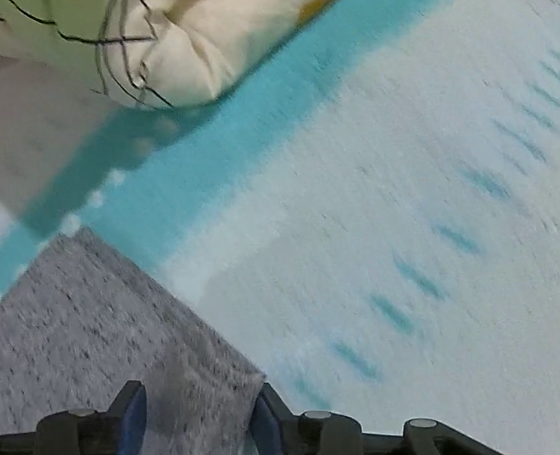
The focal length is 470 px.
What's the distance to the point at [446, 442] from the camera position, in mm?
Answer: 81 mm
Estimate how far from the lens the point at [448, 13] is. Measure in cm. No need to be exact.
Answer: 23 cm
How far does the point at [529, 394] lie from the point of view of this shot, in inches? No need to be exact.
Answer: 5 in
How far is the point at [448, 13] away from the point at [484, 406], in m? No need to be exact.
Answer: 0.20 m
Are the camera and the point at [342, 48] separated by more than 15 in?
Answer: No
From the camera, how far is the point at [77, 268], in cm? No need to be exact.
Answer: 19 cm
